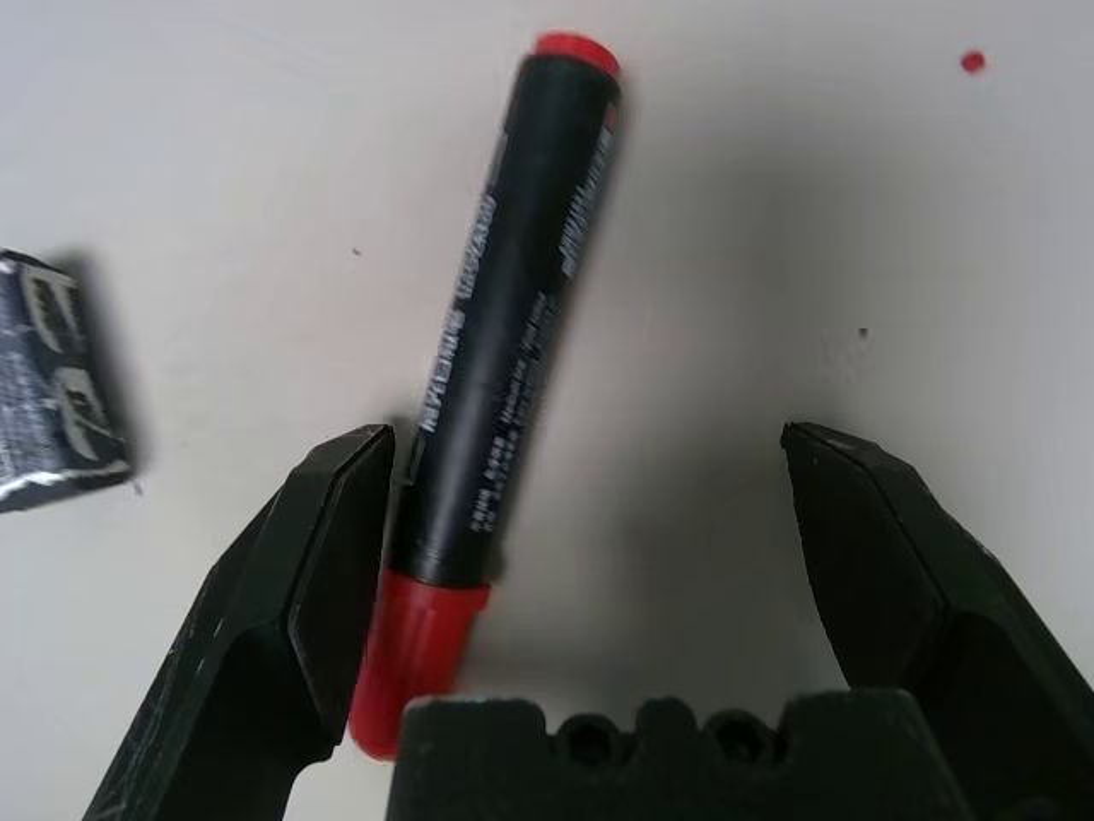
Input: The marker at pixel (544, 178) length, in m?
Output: around 0.128 m
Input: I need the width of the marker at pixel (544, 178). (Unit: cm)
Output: Just about 1.8 cm.
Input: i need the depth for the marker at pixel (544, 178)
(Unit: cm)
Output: 11.4 cm from the camera.
